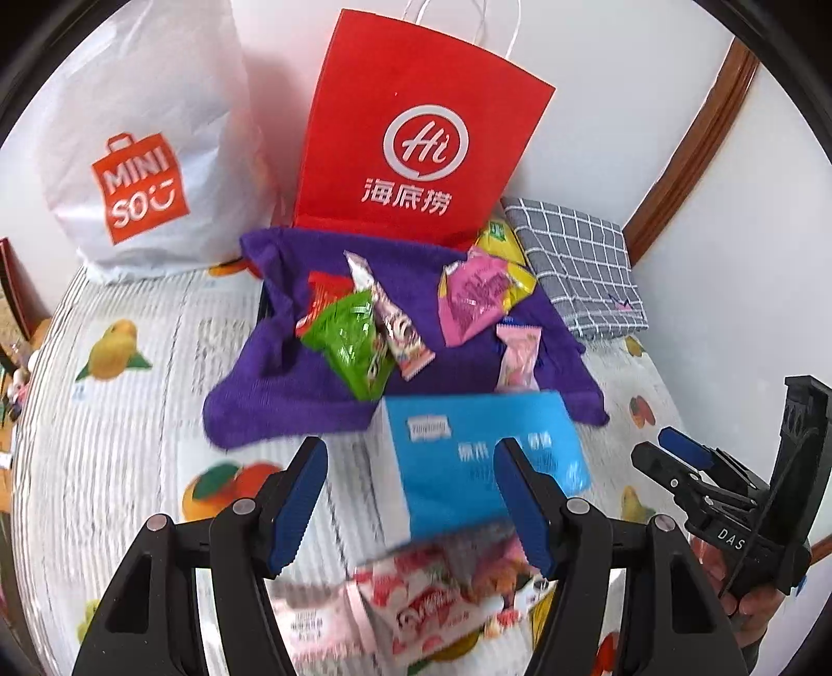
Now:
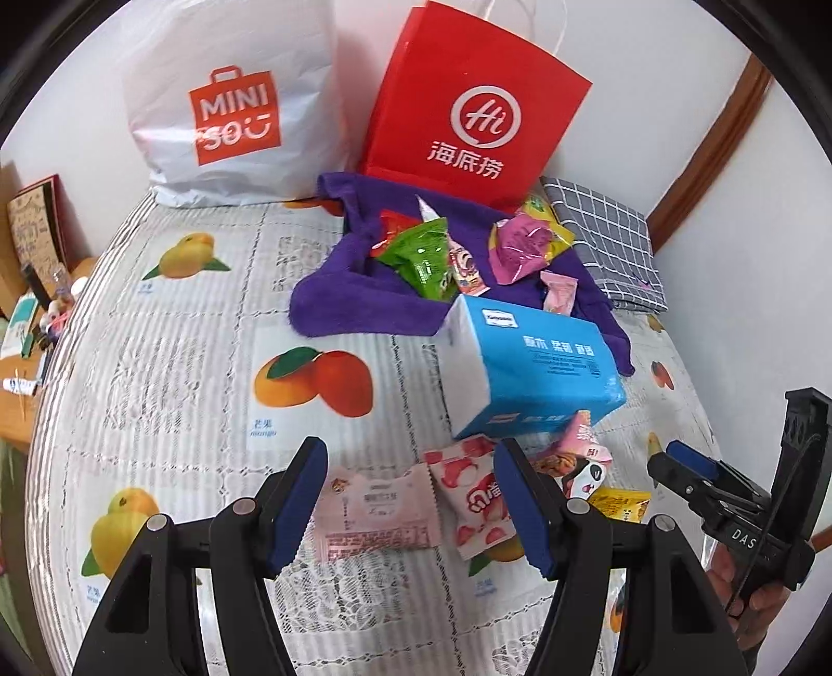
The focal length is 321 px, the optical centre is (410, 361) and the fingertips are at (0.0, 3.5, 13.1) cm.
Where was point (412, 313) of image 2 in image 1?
[335, 414]
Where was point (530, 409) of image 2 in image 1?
[465, 528]
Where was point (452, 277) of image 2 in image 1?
[387, 353]
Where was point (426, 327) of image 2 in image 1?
[353, 426]
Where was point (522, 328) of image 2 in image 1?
[457, 434]
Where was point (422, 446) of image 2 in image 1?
[353, 561]
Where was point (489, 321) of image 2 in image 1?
[415, 435]
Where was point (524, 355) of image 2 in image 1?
[458, 473]
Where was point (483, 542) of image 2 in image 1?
[419, 650]
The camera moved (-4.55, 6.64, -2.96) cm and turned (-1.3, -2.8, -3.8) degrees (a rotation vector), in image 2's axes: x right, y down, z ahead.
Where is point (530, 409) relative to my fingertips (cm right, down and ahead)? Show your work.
Match in image 1: (465, 528)
Lens distortion: too large to triangulate
Depth by eye ≈ 20.4 cm
Right of the camera ≈ 8.1 cm
Down from the camera ≈ 3.2 cm
From the fingertips = (right, down, depth) - fingertips = (8.1, 3.2, 20.4) - (0.0, 3.5, 13.1) = (8.1, -0.3, 7.3) cm
Is that point where the fingertips would close? no
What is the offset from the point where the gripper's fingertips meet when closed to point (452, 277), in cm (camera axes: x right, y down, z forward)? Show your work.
Match in image 1: (387, 353)
Lens distortion: small
With the camera's turn undone = (387, 353) rotated by (1.3, 2.8, 3.8) degrees = (404, 345)
Shift in y = 345 - 277 = 68 px
Pixels from centre = 345 - 361 = -16 px
Depth = (focal length × move down - pixels from centre × move ahead) / shift = (321 × 6.64 - (-16) × (-2.96)) / 68 = (2131.44 - 47.36) / 68 = 2084.08 / 68 = 30.6 cm
Right of the camera ≈ 4.1 cm
Down from the camera ≈ -8.3 cm
From the fingertips = (right, down, depth) - fingertips = (4.1, -8.3, 30.6) - (0.0, 3.5, 13.1) = (4.1, -11.8, 17.5) cm
Is that point where the fingertips would close? no
